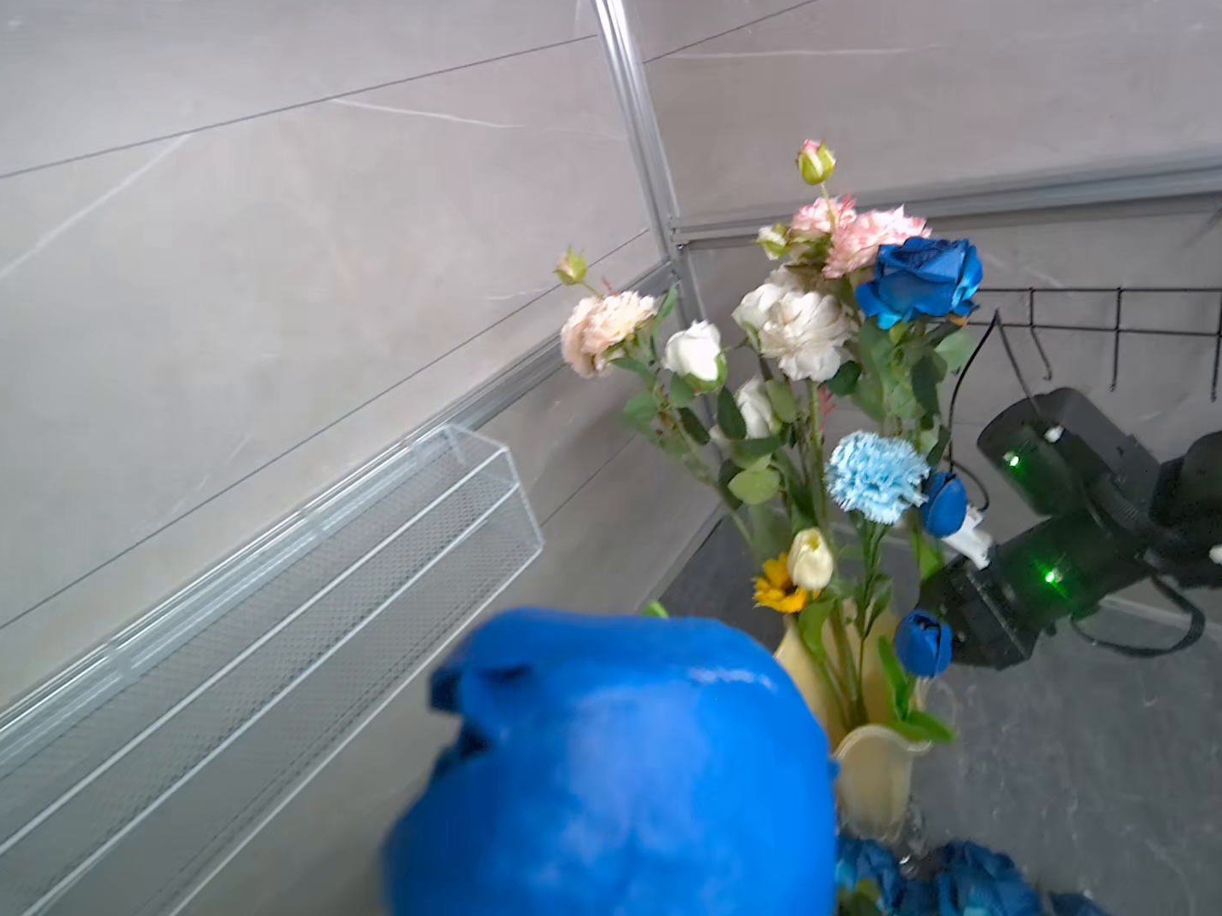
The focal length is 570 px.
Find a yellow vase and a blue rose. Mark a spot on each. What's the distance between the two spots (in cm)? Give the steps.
Yellow vase: at (873, 769), depth ≈ 45.0 cm
Blue rose: at (921, 278), depth ≈ 36.4 cm
Gap in the image plane ≈ 34.8 cm
Depth gap = 45.0 − 36.4 = 8.6 cm
Distance = √(gap in the image plane² + depth gap²) = √(34.8² + 8.6²) = 35.8 cm
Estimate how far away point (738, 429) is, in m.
0.499
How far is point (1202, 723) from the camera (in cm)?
56.0
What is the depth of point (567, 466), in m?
0.792
